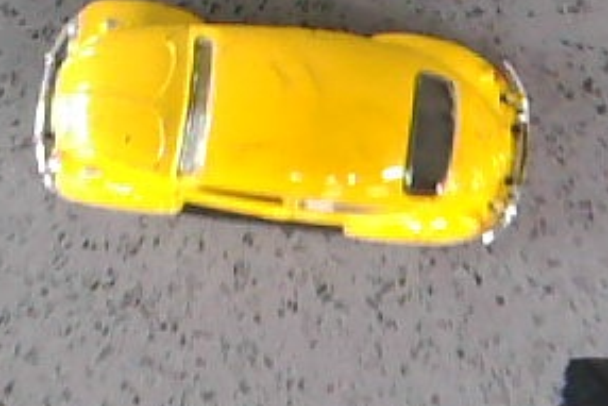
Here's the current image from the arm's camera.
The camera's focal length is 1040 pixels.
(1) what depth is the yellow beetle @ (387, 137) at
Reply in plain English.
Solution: From the viewpoint of this photo, the yellow beetle @ (387, 137) is 22.0 cm away.
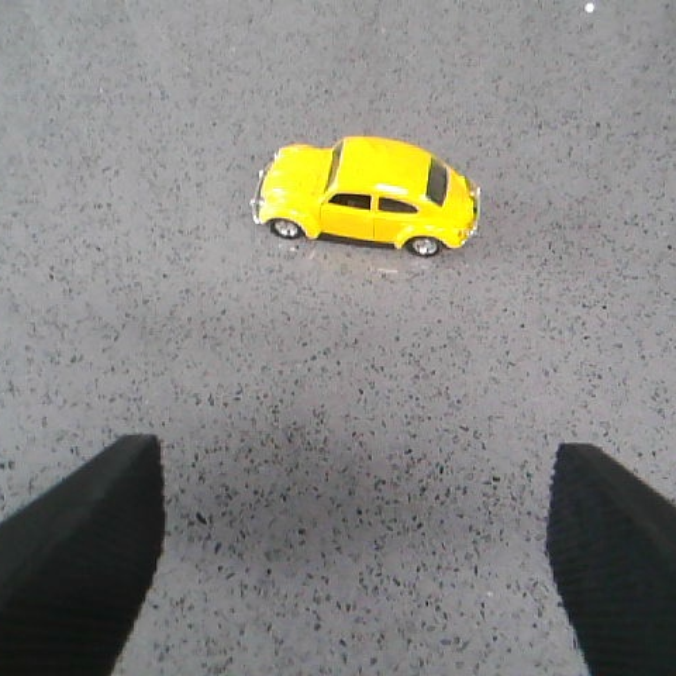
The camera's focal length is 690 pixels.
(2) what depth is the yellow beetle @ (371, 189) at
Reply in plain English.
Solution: From the viewpoint of this photo, the yellow beetle @ (371, 189) is 32.1 cm away.
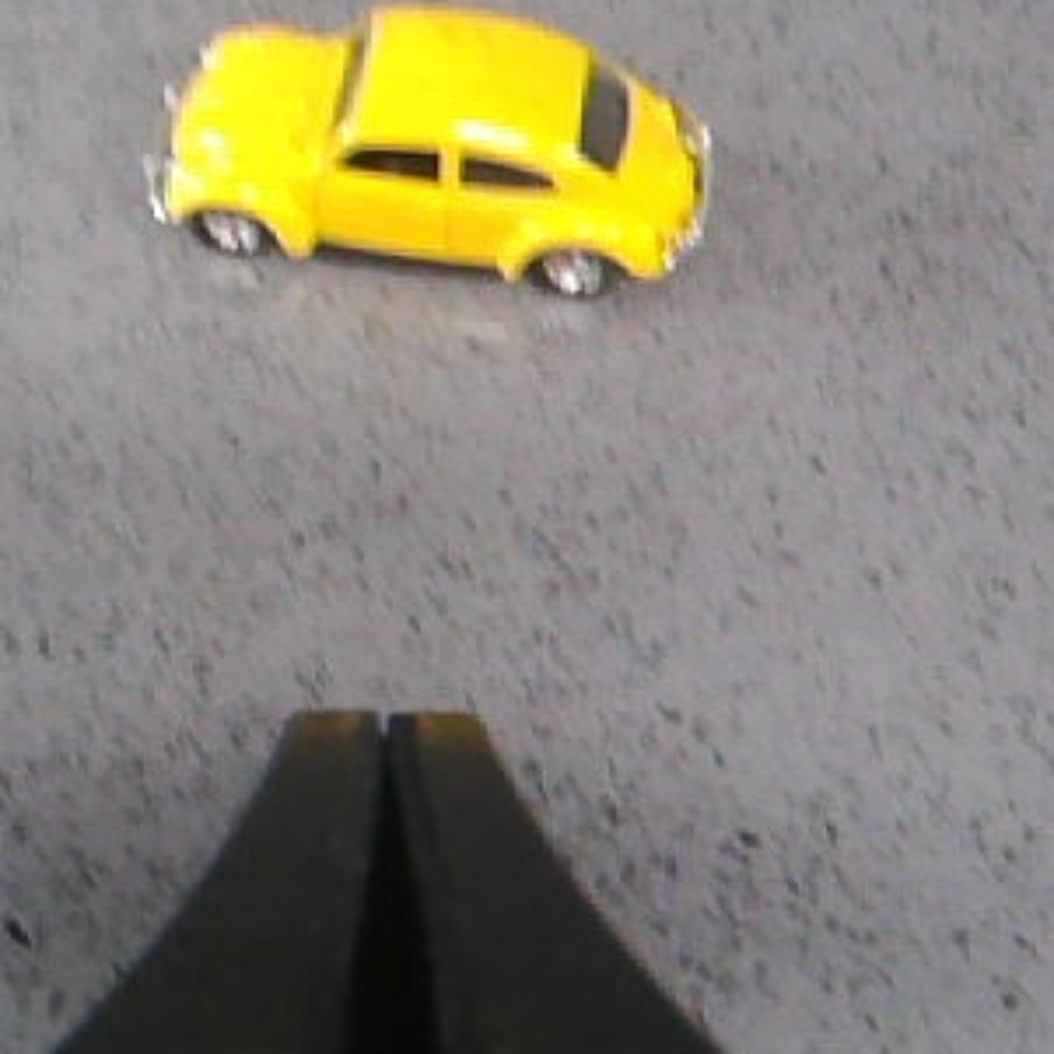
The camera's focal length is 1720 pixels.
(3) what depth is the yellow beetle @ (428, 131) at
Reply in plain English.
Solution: From the viewpoint of this photo, the yellow beetle @ (428, 131) is 32.5 cm away.
